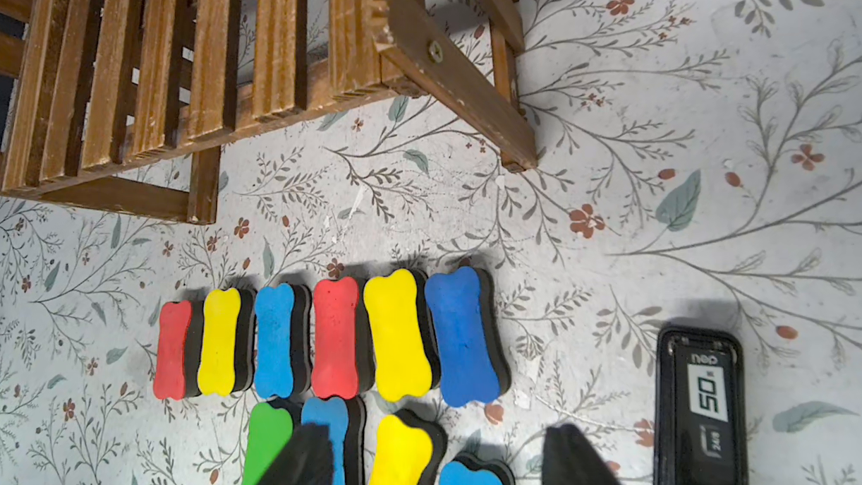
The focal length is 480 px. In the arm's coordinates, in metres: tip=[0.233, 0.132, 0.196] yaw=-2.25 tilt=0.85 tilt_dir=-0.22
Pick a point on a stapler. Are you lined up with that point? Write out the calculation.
Stapler: at (702, 459)
Where the gripper would land if it went straight down: (602, 369)
Gap right in the picture: about 0.045 m
Gap up in the picture: about -0.027 m
Picture right, in the arm's axes = (cos(yaw), sin(yaw)) = (cos(-2.25), sin(-2.25)) = (-0.628, -0.778)
Picture up, in the arm's axes = (-sin(yaw), cos(yaw)) = (0.778, -0.628)
Move = gap right * picture right + gap up * picture up = 0.045 * (-0.628, -0.778) + (-0.027) * (0.778, -0.628) = (-0.049, -0.018) m
New position = tip + move = (0.233, 0.132) + (-0.049, -0.018) = (0.184, 0.114) m
Distance to move = sqrt((-0.049)^2 + (-0.018)^2) = 0.052 m
Lined up (within 0.02 m)? 0.052 >= 0.02, so no
